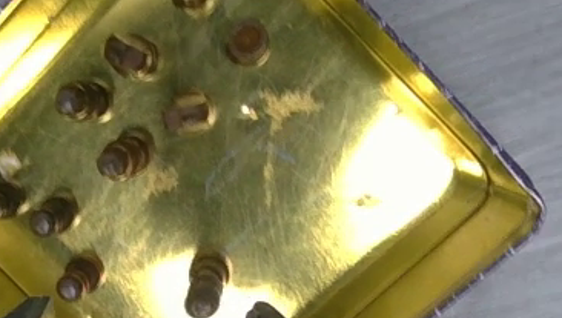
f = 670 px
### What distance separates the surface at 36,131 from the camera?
262 mm

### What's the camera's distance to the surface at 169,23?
261 mm

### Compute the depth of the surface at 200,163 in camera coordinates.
265 mm

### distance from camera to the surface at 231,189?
267 mm

